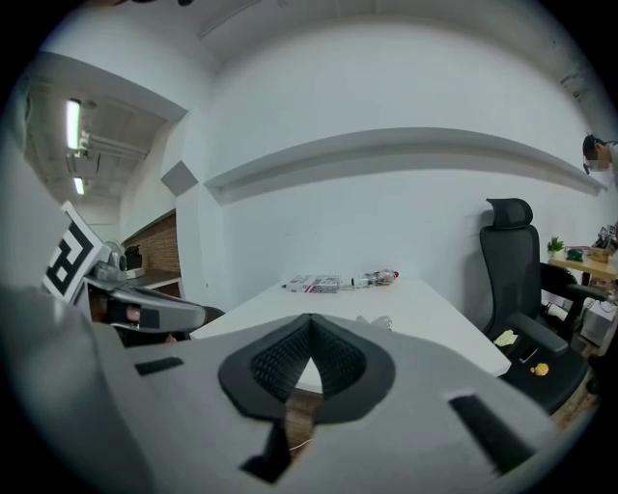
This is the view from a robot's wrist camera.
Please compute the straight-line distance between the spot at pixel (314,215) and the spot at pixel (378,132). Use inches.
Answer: 21.0 in
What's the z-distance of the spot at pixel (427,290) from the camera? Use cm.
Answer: 50.2 cm
